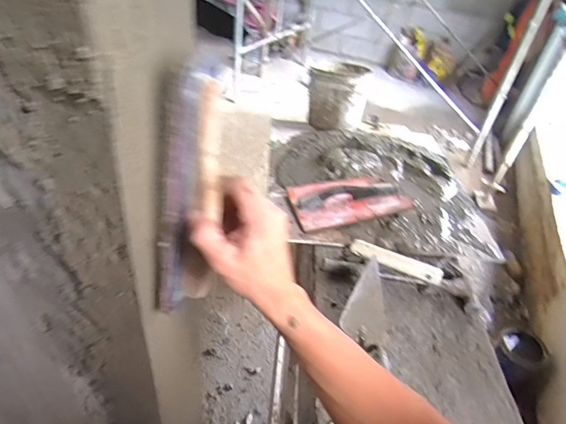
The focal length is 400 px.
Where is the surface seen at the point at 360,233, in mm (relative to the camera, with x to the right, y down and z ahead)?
(184, 50, 959)

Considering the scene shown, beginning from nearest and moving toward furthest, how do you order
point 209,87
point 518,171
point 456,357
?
point 209,87 → point 456,357 → point 518,171

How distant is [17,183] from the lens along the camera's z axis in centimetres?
34.8

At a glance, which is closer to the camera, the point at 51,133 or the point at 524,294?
the point at 51,133

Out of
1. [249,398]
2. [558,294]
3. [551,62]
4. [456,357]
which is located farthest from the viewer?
[551,62]

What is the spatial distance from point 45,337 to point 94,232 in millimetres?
246

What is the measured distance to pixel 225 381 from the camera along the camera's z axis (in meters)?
1.452

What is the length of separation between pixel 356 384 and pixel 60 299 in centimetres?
32.7

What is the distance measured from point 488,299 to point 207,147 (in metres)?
2.002

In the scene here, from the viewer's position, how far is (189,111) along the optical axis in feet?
0.964

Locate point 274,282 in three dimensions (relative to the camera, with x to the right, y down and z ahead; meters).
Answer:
(-0.007, 0.060, 0.344)

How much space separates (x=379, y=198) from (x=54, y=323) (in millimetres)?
754

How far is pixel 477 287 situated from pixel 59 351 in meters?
1.934

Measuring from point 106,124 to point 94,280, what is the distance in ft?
0.639

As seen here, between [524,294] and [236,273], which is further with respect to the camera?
[524,294]

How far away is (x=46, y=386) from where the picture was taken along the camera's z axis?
2.058 feet

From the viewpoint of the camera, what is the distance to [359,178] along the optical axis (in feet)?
3.558

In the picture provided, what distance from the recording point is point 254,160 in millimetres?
2637

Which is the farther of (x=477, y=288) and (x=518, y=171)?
(x=518, y=171)

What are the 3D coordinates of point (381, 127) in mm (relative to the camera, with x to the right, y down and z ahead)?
(349, -301, 1429)

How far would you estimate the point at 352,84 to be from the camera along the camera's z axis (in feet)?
4.090

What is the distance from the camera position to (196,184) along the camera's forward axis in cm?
33.2

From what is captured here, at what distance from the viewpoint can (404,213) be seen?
1034 millimetres
